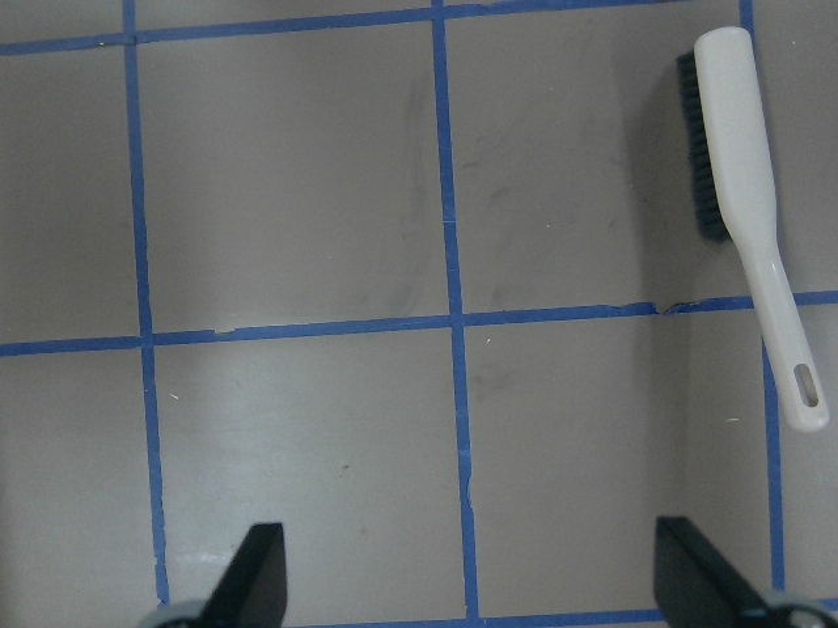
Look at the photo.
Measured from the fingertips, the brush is 13.8 inches away.
